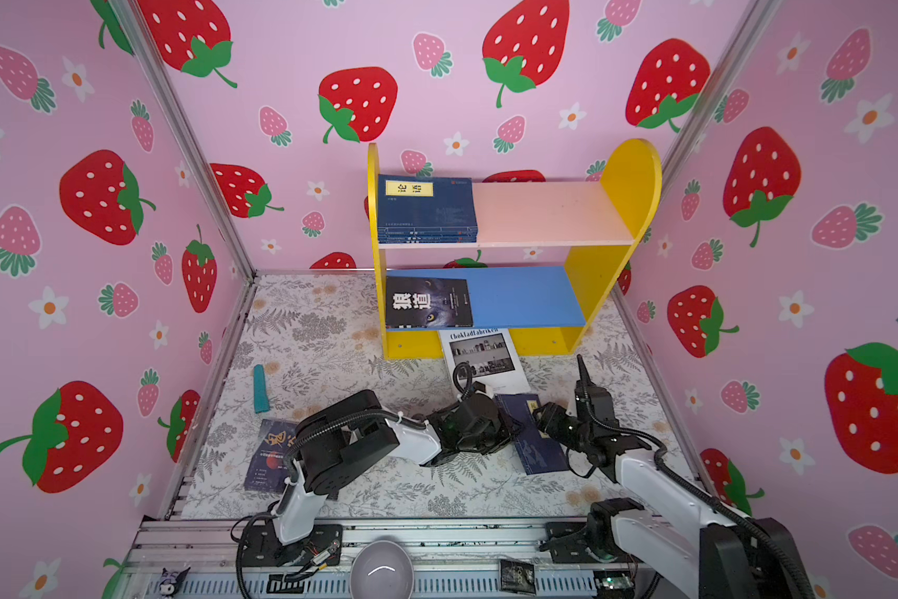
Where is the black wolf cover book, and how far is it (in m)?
(413, 302), 0.954 m
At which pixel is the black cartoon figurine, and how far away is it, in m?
(171, 580), 0.692 m
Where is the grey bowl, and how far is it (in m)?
(381, 569), 0.719 m
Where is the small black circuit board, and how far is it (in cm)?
(519, 578), 69.9 cm
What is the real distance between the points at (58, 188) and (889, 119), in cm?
124.1
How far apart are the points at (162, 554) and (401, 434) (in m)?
0.59
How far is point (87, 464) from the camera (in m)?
0.65
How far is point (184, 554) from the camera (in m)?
0.75
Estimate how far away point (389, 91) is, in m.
0.87
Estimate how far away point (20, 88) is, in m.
0.55
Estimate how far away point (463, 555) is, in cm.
74.2
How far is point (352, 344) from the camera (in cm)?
106.8
